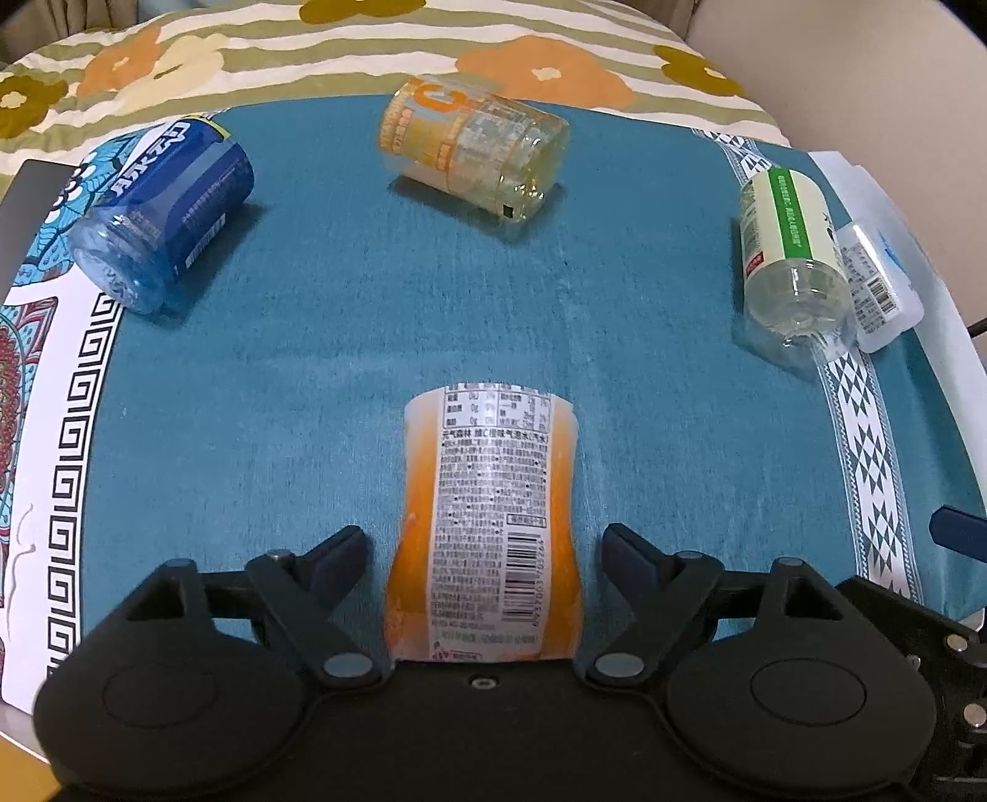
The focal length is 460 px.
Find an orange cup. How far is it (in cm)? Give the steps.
Pixel: (487, 530)
Endpoints: (401, 522), (570, 522)
Span in pixels = 570 - 401 = 169 px
Real span: about 4.7 cm
Distance = focal length * real span / span in pixels = 460 * 4.7 / 169 = 12.8 cm
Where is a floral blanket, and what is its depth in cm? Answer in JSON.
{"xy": [369, 55], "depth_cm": 54.1}
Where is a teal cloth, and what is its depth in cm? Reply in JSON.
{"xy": [369, 345], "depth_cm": 18.9}
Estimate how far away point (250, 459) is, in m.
0.168
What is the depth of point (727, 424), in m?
0.199
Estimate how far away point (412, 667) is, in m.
0.061
